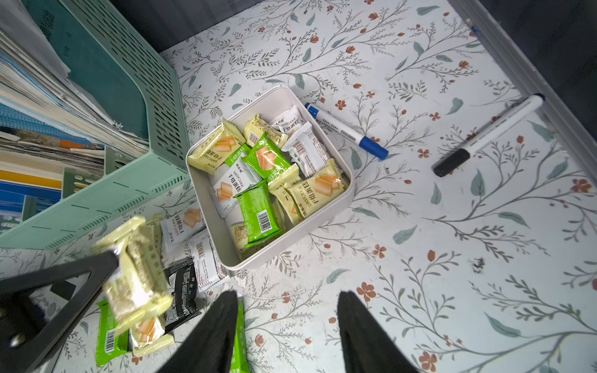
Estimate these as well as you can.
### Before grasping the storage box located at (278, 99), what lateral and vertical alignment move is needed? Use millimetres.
20 mm left and 51 mm up

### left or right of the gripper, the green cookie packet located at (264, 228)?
left

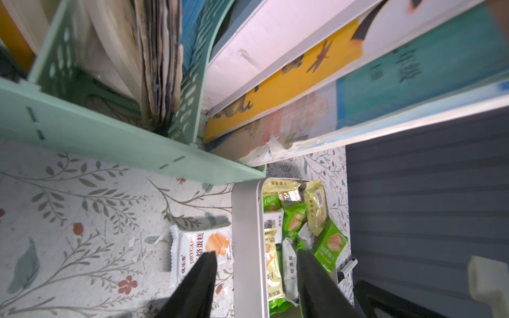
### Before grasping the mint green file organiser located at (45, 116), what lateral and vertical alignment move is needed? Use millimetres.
114 mm left and 64 mm up

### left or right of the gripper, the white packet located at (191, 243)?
left

